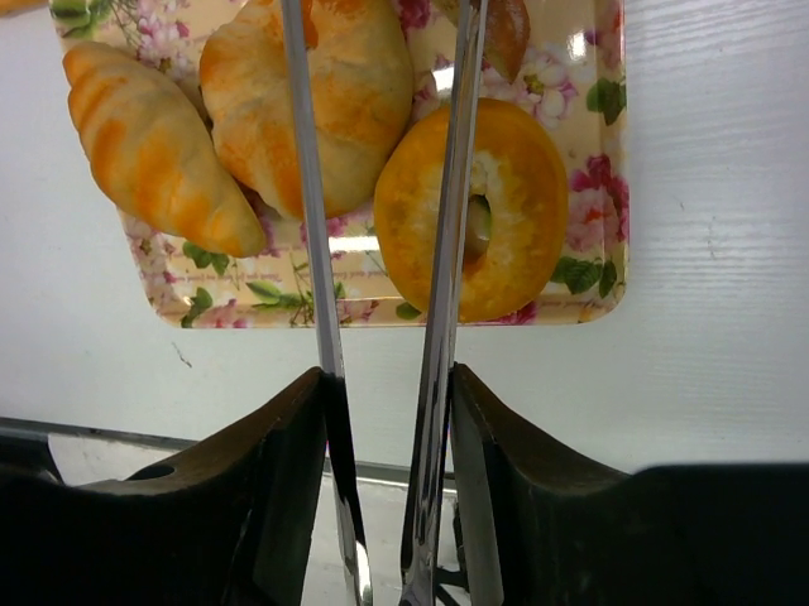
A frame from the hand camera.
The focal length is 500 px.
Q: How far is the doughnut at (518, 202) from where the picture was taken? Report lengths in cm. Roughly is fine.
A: 20 cm
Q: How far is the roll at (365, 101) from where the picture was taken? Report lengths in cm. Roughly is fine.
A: 20 cm
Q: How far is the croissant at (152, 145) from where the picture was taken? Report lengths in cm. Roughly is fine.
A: 23 cm
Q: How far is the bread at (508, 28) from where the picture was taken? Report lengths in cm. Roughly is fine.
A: 21 cm
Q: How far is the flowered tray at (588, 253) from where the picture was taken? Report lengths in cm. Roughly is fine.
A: 23 cm
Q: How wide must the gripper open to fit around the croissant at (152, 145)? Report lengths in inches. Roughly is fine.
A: 2 in
